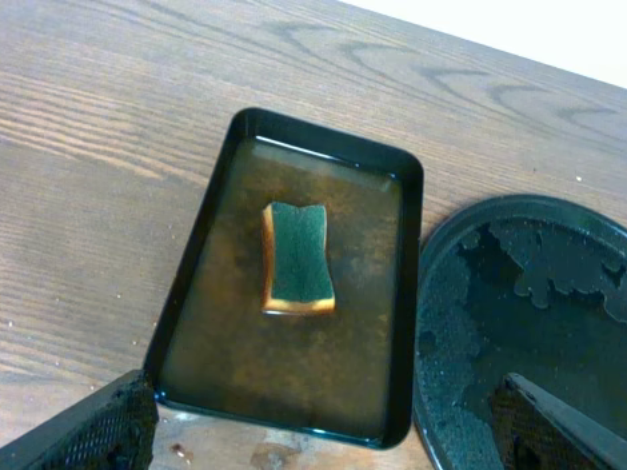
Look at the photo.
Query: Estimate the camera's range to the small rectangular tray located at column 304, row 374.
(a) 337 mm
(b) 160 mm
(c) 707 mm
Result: a
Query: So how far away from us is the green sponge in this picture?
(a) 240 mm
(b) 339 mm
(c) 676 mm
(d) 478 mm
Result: b
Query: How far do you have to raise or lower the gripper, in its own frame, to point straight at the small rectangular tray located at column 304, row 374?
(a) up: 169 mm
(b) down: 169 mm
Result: b
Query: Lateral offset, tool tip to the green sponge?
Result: Left: 20 mm
